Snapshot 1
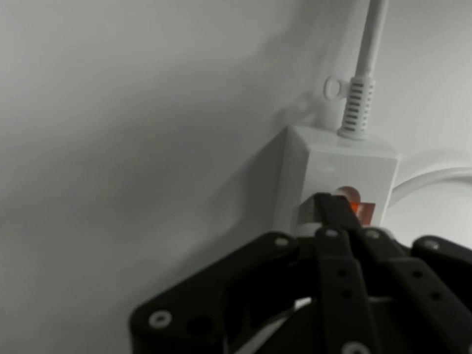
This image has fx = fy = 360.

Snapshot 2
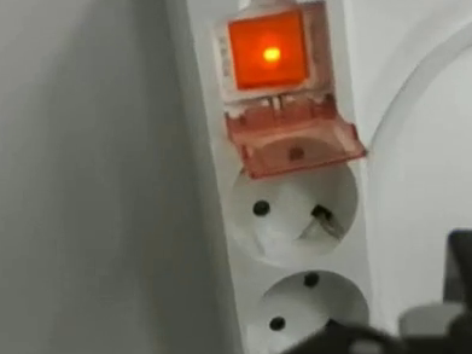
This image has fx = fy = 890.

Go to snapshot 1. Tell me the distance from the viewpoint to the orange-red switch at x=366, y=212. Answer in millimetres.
It's roughly 173 millimeters from the lens.
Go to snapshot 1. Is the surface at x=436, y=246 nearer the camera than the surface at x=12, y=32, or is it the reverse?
The surface at x=436, y=246 sits closer.
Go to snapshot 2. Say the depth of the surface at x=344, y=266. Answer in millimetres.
Approximately 280 millimeters.
